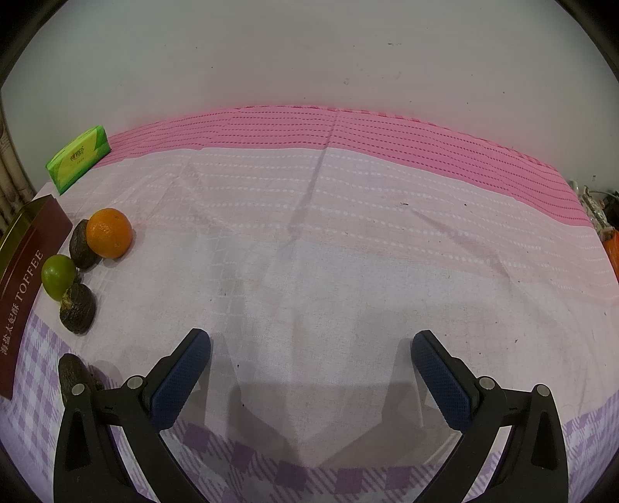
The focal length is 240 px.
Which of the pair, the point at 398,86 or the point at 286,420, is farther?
the point at 398,86

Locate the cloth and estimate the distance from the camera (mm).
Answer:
(348,252), 143 mm

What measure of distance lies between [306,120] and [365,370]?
0.296 m

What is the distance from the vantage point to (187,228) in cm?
15.8

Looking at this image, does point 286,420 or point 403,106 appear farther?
point 403,106

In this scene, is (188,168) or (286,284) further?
(188,168)

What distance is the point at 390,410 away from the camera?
0.091 metres

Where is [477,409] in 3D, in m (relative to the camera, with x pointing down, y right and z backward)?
(0.046, 0.051, -0.050)

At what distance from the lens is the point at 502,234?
6.30 inches

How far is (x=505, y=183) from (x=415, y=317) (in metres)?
0.251

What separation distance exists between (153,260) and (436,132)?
0.365 m

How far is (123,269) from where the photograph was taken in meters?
0.136

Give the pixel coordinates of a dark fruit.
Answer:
(82, 245)

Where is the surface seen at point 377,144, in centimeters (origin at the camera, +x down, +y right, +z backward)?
(-13.1, 7.3, -23.6)

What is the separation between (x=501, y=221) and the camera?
6.75 inches

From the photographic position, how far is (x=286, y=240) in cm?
14.9

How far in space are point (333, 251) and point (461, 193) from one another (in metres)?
0.154

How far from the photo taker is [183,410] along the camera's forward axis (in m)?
0.087

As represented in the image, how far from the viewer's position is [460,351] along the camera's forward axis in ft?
0.347
